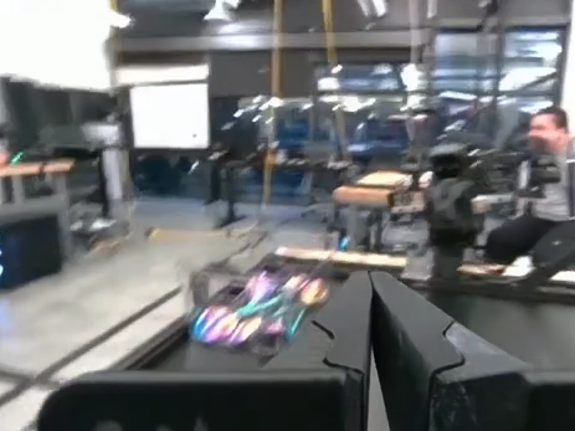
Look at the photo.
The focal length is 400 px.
1. please estimate depth for pixel (x=19, y=297)
Use m.
Approx. 2.82 metres
2. the camera and pixel (x=98, y=213) more than 3 metres apart? Return a boolean.
True
3. Give the depth of pixel (x=24, y=118) relative to the camera. Use m.
Approx. 3.76 metres
4. Estimate the camera's range to pixel (x=57, y=11). Use m.
Approx. 4.20 metres
5. I'd like the distance from the camera to pixel (x=85, y=70). Use m.
Approx. 4.45 metres
6. Out of pixel (x=525, y=319) and pixel (x=190, y=31), which one is the farther away?
Pixel (x=190, y=31)
7. How far does pixel (x=24, y=118) sit from pixel (x=19, y=297)? Use m.
Approx. 1.76 metres
